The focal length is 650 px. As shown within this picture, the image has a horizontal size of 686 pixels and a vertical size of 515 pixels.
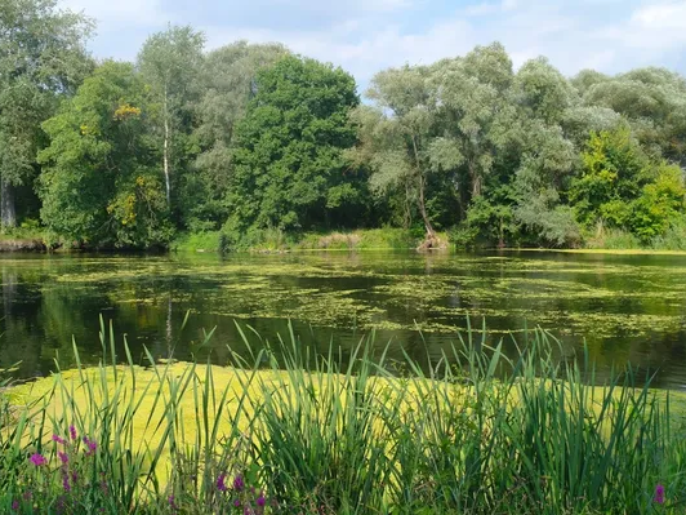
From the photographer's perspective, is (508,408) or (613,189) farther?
(613,189)

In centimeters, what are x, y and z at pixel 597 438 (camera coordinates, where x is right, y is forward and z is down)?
(94, 242, 67)

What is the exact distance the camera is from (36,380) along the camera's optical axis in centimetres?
641

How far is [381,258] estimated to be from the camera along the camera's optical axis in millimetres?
24780

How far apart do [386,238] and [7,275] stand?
1954 cm

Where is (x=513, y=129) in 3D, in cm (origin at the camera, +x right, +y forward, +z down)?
(767, 2930, -574)

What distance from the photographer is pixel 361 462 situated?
2.51 meters

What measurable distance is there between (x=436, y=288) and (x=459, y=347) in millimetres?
5880

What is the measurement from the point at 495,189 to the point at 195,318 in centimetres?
2344

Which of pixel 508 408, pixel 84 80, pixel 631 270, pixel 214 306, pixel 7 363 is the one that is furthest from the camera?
pixel 84 80

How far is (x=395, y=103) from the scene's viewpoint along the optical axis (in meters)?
30.4

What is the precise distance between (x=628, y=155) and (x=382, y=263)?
15421 millimetres

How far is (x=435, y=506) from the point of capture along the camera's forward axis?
7.37 ft

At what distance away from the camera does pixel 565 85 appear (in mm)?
31886

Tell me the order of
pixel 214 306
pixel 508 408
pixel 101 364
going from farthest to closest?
pixel 214 306 → pixel 508 408 → pixel 101 364

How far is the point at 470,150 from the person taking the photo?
31.5 meters

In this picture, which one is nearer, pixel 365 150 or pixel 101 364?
pixel 101 364

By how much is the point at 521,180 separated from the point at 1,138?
944 inches

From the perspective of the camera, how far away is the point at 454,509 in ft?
8.07

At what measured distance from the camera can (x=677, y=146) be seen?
3526 cm

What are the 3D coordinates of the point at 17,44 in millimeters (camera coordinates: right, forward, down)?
(-15511, 30450, -10138)

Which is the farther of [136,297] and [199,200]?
[199,200]

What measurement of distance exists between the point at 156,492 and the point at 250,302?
31.9 ft
